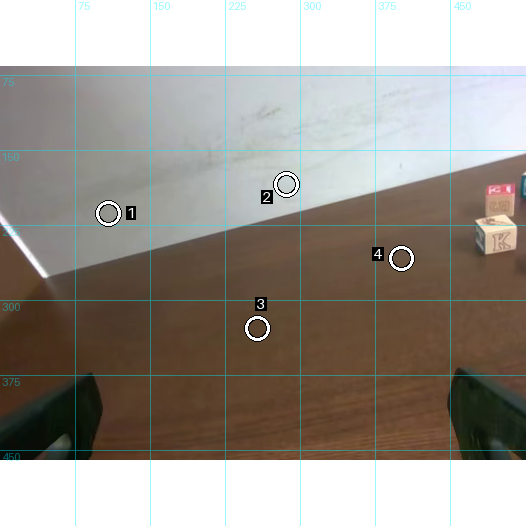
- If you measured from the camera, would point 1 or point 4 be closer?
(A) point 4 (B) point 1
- A
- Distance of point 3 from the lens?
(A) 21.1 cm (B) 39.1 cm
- B
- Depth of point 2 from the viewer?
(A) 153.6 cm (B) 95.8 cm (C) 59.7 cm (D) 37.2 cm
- C
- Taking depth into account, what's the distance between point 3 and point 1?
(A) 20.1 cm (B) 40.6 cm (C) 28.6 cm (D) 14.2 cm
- B
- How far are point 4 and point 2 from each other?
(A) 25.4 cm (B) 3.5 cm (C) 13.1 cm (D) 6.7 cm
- A
